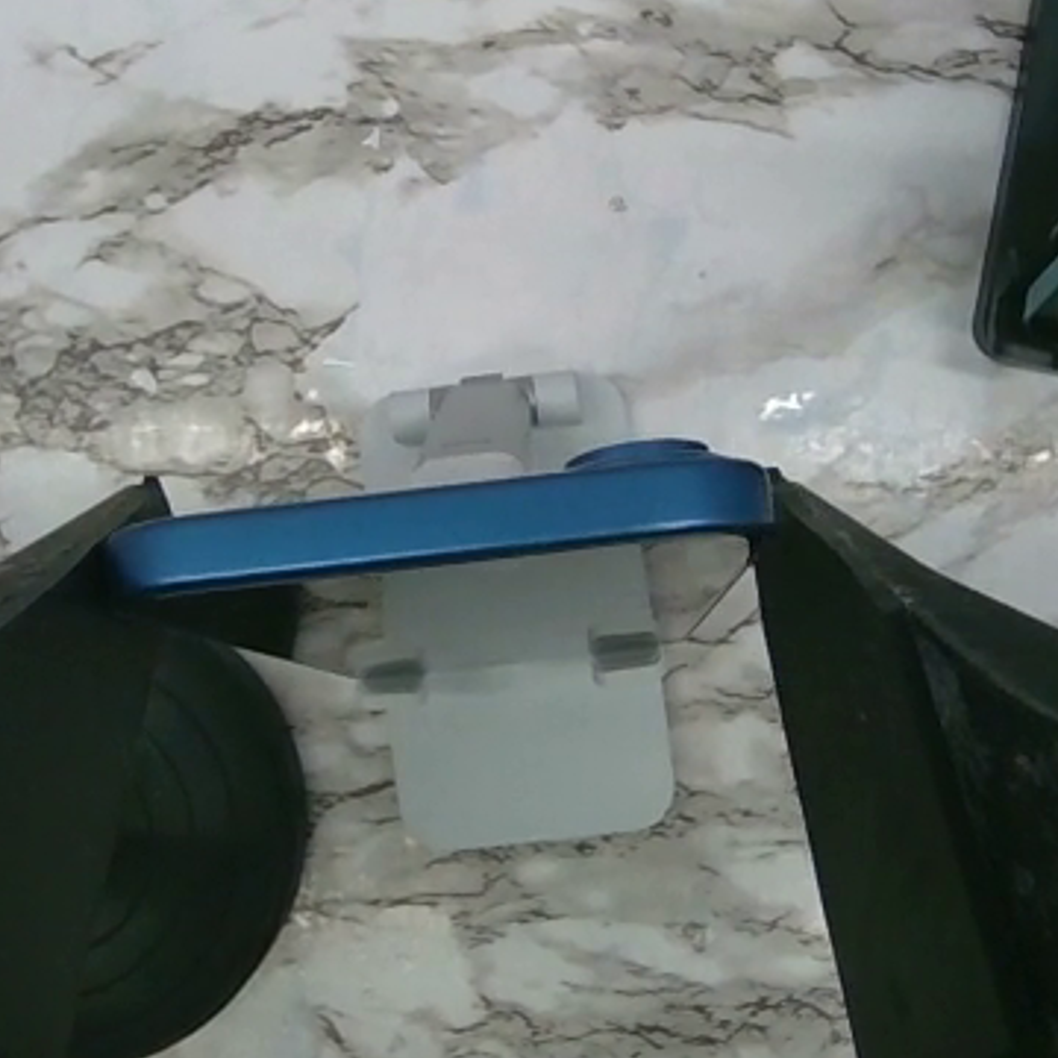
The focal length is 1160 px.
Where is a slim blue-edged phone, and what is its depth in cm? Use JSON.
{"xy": [648, 489], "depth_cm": 11.2}
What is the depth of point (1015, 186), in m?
0.280
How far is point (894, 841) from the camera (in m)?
0.094
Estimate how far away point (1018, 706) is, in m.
0.077
